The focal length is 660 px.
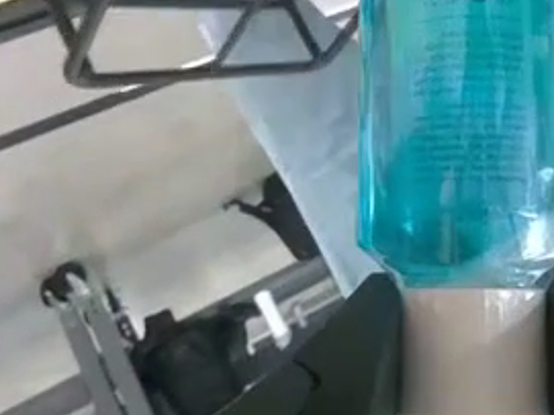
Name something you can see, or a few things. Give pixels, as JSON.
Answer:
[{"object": "clear blue bottle", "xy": [473, 50]}]

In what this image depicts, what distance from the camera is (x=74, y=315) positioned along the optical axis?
116.36 inches

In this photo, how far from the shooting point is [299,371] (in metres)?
0.07

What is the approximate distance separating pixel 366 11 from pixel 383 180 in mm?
26

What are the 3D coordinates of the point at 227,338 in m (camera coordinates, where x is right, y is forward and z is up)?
(-0.202, 3.089, -0.582)

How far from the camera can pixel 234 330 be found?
3.13m

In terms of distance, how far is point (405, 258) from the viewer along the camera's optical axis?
91 millimetres

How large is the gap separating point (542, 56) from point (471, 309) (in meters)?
0.04

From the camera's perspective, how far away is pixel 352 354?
0.247 feet

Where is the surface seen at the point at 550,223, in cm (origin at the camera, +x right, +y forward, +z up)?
(3.7, 8.6, -0.2)

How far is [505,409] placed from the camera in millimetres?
86

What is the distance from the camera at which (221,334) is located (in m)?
3.09

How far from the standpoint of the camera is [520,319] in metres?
0.09

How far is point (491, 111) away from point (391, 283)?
3.0cm

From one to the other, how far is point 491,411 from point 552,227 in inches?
1.03
